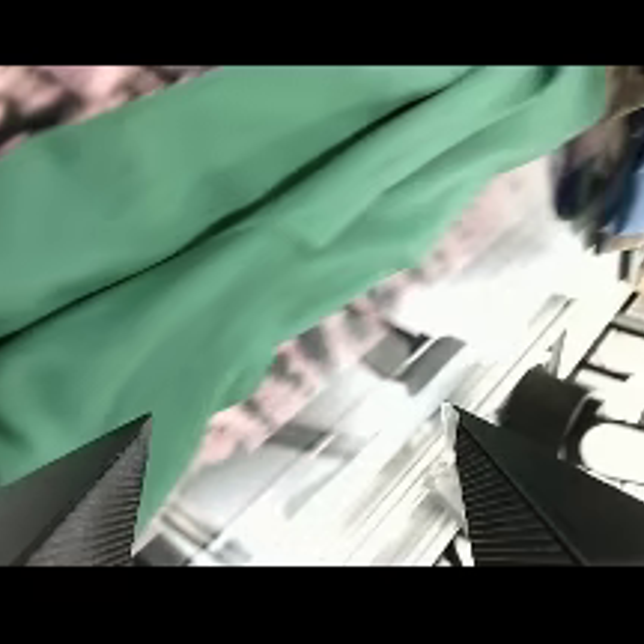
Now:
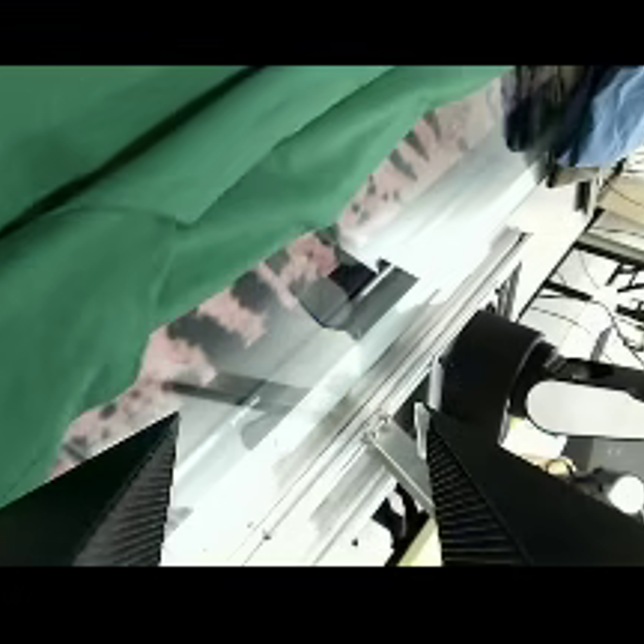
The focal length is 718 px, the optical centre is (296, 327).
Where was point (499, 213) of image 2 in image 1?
[547, 278]
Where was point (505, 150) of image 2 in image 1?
[555, 218]
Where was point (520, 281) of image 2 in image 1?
[564, 349]
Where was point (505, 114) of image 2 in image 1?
[556, 185]
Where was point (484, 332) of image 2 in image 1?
[536, 388]
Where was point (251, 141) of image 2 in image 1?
[367, 186]
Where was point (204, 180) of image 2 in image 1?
[330, 216]
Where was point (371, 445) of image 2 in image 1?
[432, 490]
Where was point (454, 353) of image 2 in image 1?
[507, 408]
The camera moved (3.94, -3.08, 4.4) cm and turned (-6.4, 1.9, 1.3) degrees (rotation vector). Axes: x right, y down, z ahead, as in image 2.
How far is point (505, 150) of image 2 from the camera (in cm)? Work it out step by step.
Match in image 1: (555, 218)
Lens distortion: small
Without the rotation = (555, 218) rotated by (6.4, -1.9, -1.3) degrees = (531, 130)
Shift in x = 531 − 505 = 26 px
Pixels from centre = 531 − 296 = 235 px
Depth = (focal length × move right − pixels from centre × move ahead) ÷ shift = (718 × 3.94 − 235 × 4.4) ÷ 26 = (2828.92 − 1034) ÷ 26 = 1794.92 ÷ 26 = 69.0 cm
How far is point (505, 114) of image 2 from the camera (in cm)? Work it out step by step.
Match in image 1: (556, 185)
Lens distortion: small
Without the rotation = (556, 185) rotated by (6.4, -1.9, -1.3) degrees = (532, 96)
Shift in x = 532 − 505 = 27 px
Pixels from centre = 532 − 296 = 236 px
Depth = (focal length × move right − pixels from centre × move ahead) ÷ shift = (718 × 3.94 − 236 × 4.4) ÷ 27 = (2828.92 − 1038.4) ÷ 27 = 1790.52 ÷ 27 = 66.3 cm
